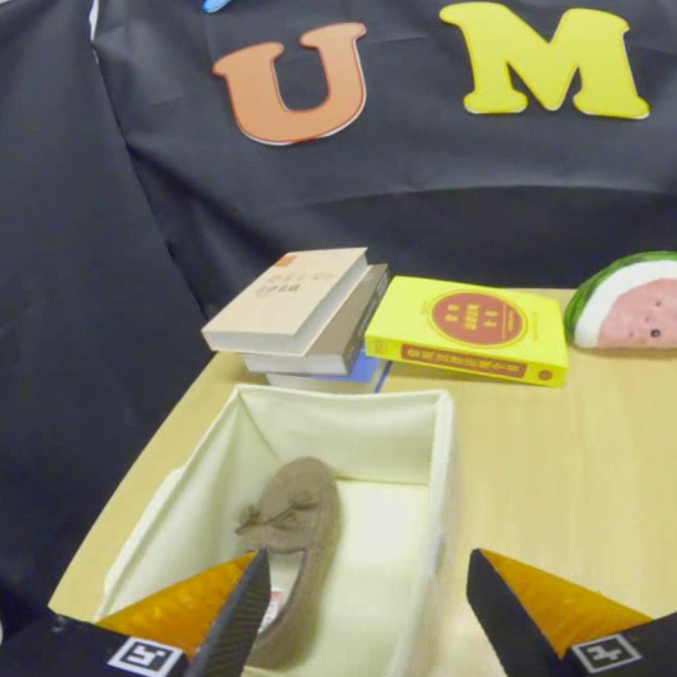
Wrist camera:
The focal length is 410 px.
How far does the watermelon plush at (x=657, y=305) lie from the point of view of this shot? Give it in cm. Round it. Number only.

46

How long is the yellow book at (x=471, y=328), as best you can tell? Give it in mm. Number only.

265

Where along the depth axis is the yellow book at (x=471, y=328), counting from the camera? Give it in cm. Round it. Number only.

54

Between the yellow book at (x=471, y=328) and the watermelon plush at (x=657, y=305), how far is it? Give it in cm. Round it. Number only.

27

